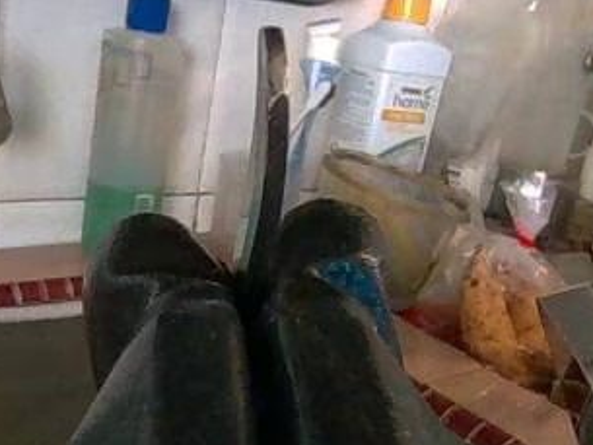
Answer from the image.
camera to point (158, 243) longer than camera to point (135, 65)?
No
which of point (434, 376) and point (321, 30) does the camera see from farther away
Point (321, 30)
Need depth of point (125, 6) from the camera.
58.2 cm
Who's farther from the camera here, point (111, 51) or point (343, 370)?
Point (111, 51)
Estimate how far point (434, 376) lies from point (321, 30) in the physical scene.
27.1 cm
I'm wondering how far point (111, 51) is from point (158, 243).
46.7 cm
